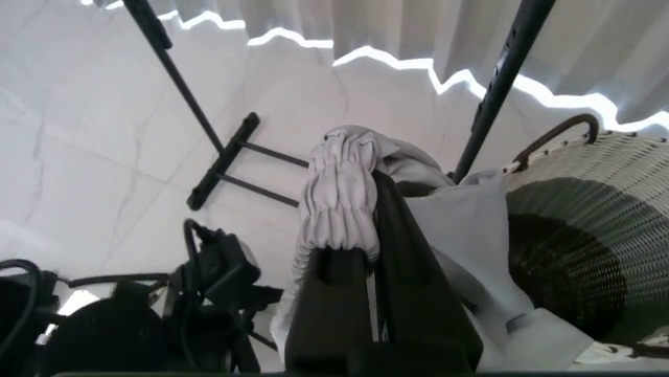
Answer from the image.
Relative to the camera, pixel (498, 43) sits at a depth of one hundred ten centimetres.
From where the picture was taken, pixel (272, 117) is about one hundred twenty-seven centimetres away.
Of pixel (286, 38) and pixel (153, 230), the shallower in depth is pixel (153, 230).
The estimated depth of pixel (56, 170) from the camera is one hundred twenty-one centimetres.
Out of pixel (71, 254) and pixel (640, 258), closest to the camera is pixel (640, 258).
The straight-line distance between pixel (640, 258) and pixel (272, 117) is one hundred twelve centimetres.
